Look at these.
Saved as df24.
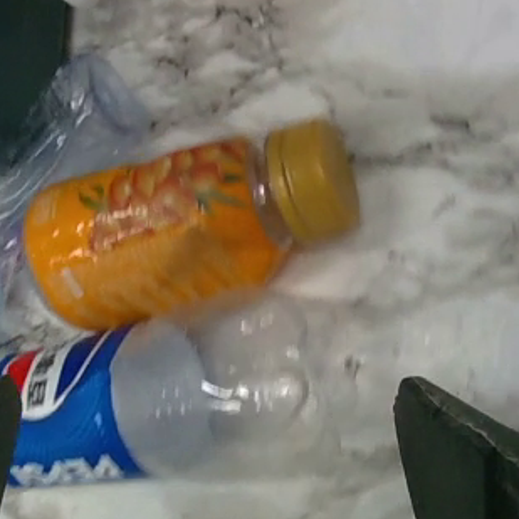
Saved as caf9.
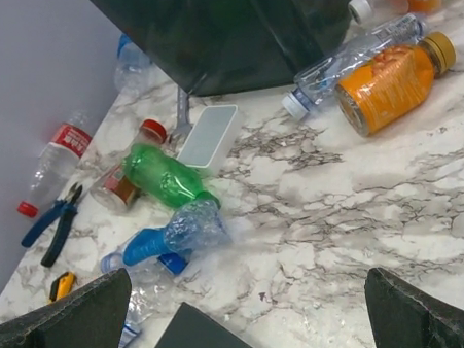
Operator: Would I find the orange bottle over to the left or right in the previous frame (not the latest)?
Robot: Left
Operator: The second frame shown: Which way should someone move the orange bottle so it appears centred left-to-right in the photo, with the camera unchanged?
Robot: Left
